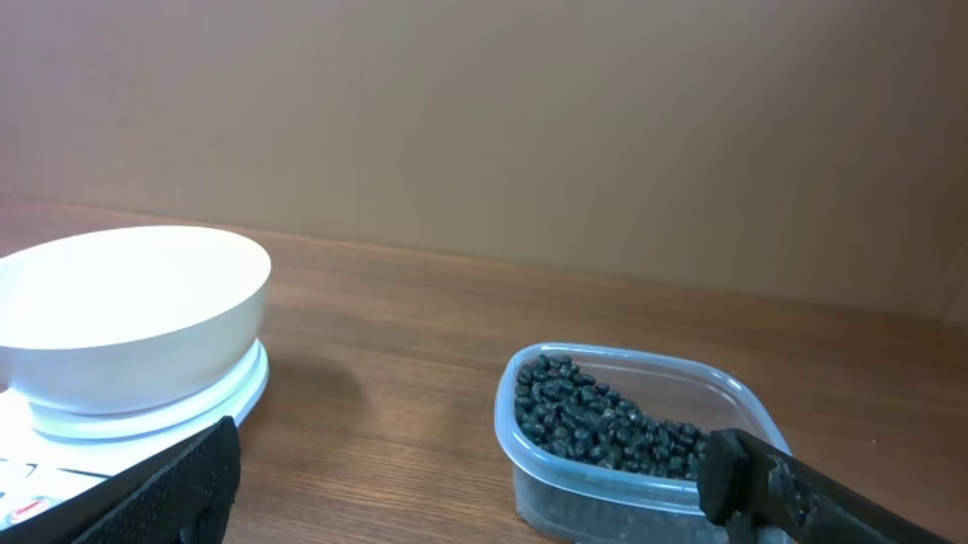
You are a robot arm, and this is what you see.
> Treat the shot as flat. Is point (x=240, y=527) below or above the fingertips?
Below
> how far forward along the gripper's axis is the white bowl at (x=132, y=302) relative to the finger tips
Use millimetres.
Approx. 251 mm
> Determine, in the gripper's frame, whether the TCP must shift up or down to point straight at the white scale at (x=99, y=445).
Down
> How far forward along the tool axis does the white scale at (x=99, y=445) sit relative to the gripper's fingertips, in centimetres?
Approx. 14.2 cm
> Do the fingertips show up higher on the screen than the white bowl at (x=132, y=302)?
No
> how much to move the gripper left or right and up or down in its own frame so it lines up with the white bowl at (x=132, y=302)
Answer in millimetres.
264 mm left and 103 mm down
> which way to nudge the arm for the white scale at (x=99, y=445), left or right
Left
